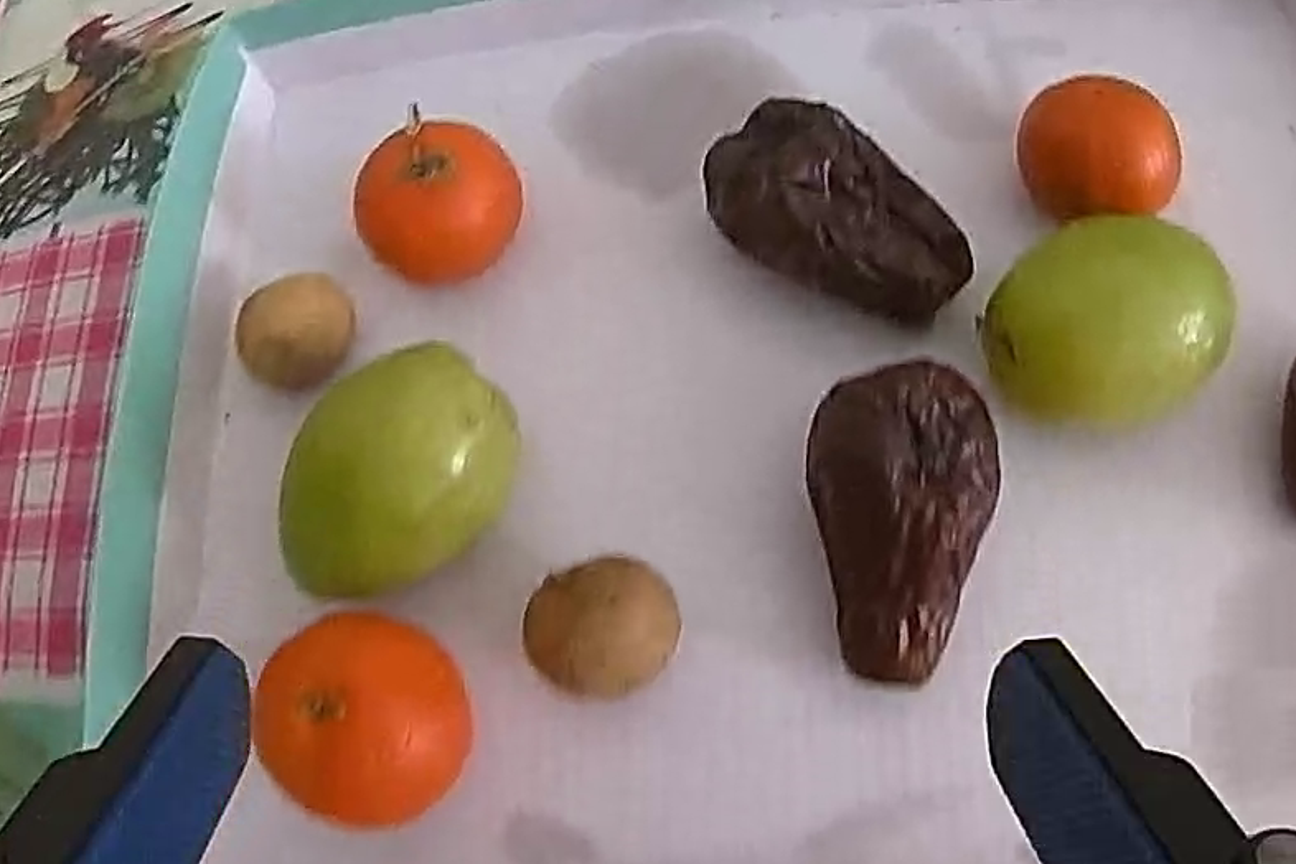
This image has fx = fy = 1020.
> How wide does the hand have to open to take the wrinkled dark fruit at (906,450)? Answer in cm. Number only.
3.0
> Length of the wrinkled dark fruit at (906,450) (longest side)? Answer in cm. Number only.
5.0
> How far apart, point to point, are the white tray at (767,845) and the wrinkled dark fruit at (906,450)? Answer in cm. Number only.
7.4
